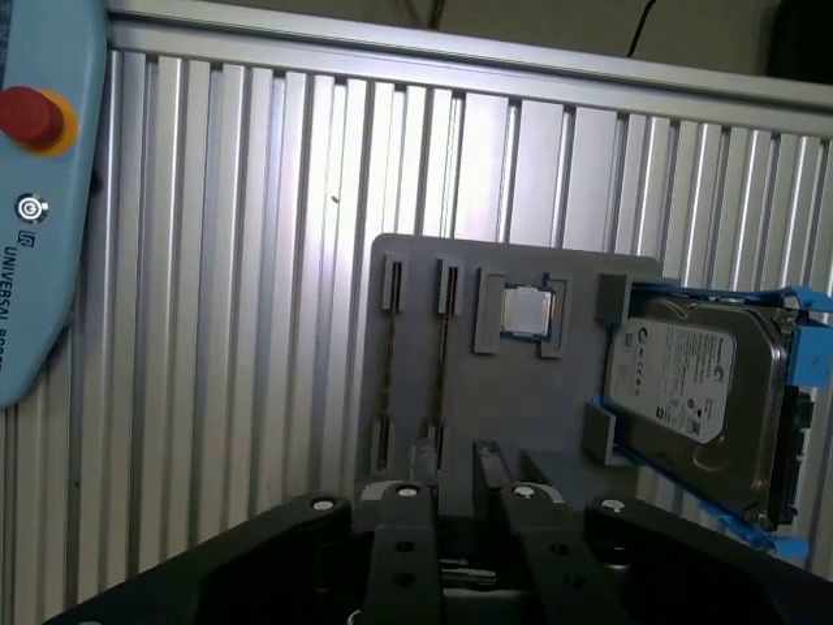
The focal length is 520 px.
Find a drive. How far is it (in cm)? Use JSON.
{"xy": [696, 391], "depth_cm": 27.0}
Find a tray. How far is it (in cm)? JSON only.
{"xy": [522, 404], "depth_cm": 36.5}
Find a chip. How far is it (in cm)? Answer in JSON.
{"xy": [527, 314], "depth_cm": 35.1}
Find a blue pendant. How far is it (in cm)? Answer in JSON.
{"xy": [33, 194], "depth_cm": 29.6}
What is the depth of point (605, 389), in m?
0.36
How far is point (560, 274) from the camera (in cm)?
34.9
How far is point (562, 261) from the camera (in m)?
0.36
